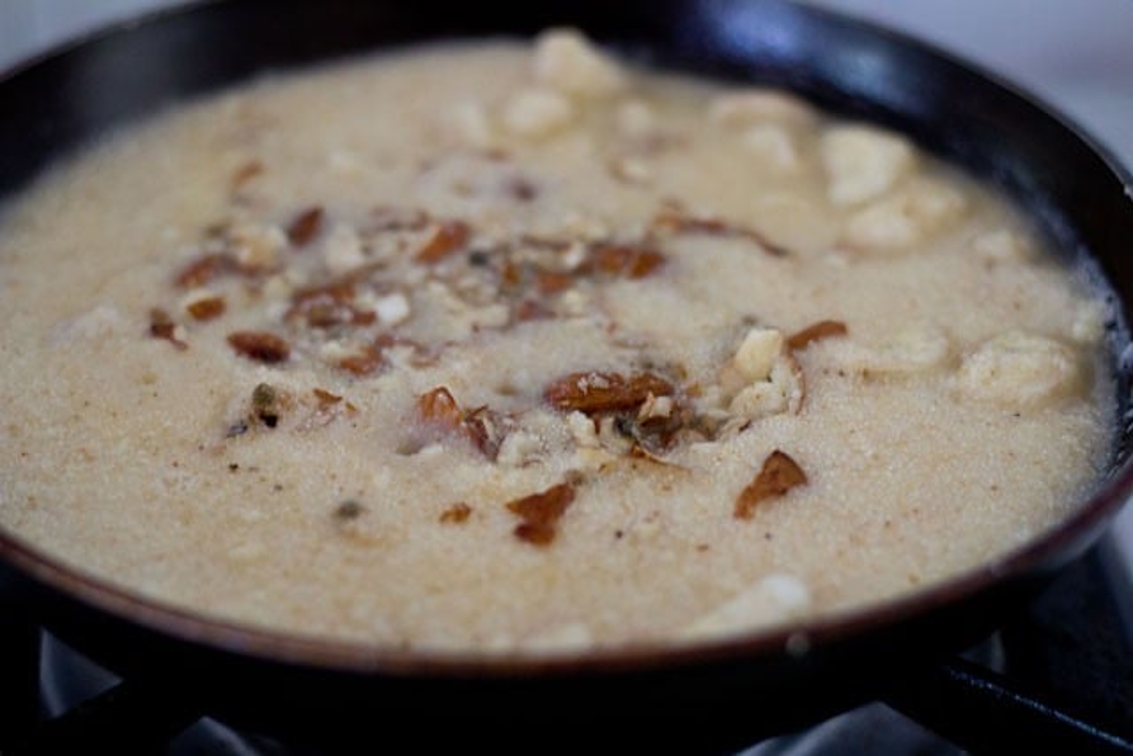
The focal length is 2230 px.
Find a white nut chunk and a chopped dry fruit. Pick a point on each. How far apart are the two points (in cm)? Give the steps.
White nut chunk: at (755, 608), depth ≈ 33.1 cm
Chopped dry fruit: at (606, 392), depth ≈ 38.6 cm
Offset across the image ≈ 3.8 cm
Depth offset = 38.6 − 33.1 = 5.5 cm
Total distance = √(offset across the image² + depth offset²) = √(3.8² + 5.5²) = 6.7 cm
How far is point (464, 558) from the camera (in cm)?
35.2
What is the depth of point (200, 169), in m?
0.465
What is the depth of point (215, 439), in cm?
37.8
